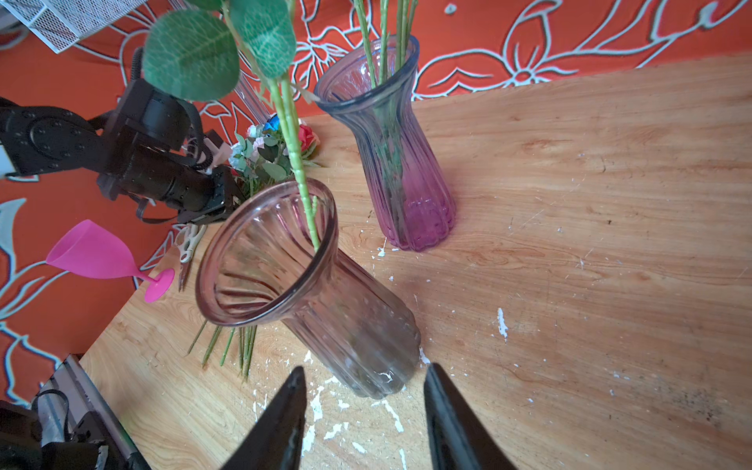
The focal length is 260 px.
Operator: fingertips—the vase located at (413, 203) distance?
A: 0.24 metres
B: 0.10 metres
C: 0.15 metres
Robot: A
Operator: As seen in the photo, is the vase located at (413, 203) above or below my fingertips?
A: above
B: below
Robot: A
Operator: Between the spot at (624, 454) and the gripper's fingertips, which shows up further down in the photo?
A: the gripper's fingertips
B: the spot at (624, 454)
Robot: B
